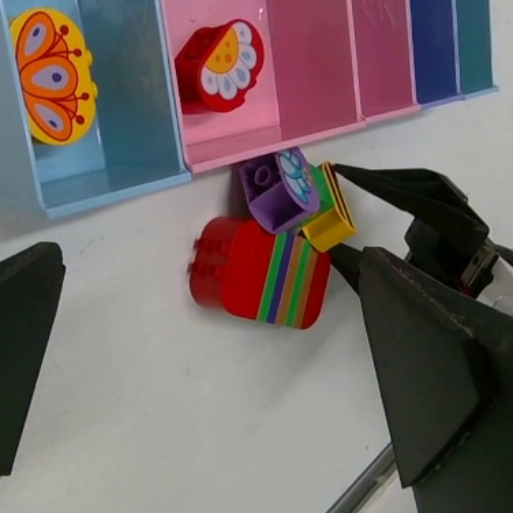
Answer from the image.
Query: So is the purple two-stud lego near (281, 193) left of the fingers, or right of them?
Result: right
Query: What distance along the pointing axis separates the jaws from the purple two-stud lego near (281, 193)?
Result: approximately 0.143 m
